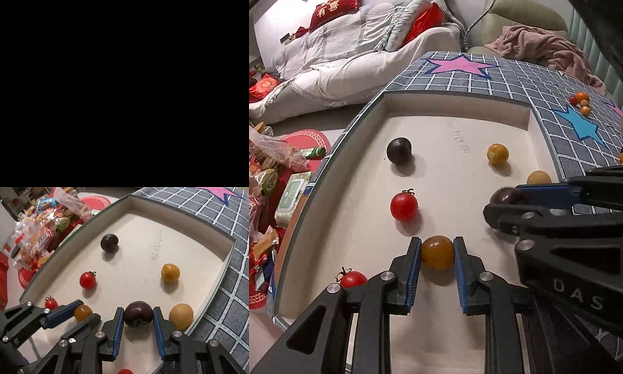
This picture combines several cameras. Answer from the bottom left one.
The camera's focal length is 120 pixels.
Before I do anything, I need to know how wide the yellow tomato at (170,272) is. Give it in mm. 22 mm
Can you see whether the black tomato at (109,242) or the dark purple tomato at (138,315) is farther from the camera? the black tomato
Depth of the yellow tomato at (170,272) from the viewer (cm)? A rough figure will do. 13 cm
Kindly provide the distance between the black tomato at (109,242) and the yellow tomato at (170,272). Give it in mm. 92 mm
